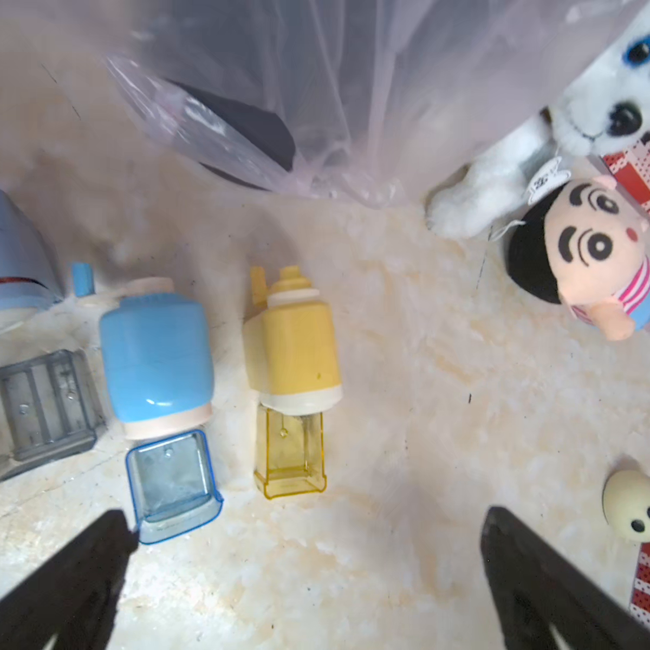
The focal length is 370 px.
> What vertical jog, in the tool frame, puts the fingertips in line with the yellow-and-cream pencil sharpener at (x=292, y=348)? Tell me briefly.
It's 25 millimetres down.
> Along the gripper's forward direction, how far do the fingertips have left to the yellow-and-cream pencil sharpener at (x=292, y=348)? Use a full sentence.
Projected onto the approach axis, the distance from the fingertips to the yellow-and-cream pencil sharpener at (x=292, y=348) comes to 127 millimetres.
